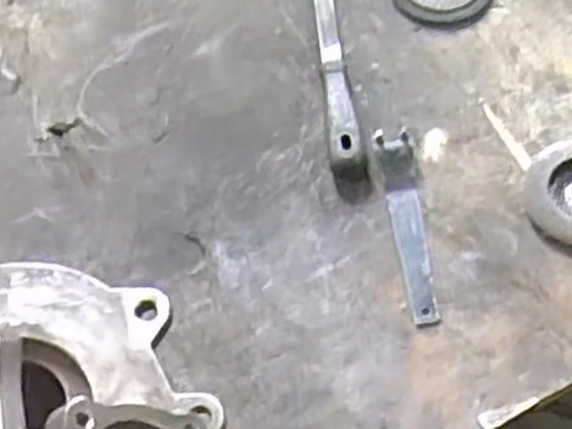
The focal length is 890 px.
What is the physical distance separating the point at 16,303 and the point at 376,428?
263 mm

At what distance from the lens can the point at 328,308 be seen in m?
0.68

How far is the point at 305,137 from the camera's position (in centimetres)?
74.8

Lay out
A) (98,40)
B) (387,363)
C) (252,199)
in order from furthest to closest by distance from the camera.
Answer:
(98,40)
(252,199)
(387,363)

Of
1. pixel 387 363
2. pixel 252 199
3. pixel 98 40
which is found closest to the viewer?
pixel 387 363

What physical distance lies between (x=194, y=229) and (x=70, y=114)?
0.16 meters

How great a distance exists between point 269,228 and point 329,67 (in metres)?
0.16

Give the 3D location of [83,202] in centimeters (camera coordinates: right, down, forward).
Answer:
(-16.1, -0.9, 72.4)

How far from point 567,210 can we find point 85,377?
0.40 metres

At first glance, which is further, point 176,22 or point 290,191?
point 176,22

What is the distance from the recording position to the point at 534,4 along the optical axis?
80.7 centimetres

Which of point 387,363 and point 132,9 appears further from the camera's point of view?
point 132,9

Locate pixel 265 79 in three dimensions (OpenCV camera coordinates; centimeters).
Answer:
(-1.7, -11.8, 77.6)

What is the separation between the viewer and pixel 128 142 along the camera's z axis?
758mm

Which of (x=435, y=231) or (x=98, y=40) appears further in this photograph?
(x=98, y=40)

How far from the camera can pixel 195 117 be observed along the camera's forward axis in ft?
2.48

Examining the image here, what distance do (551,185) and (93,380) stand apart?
0.40 metres

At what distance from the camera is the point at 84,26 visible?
2.663ft

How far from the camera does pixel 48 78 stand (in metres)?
0.79

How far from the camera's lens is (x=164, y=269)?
69.9 centimetres

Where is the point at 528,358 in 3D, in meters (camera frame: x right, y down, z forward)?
(0.178, 0.106, 0.640)

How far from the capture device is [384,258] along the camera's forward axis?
0.69 metres

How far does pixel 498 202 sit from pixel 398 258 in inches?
3.83
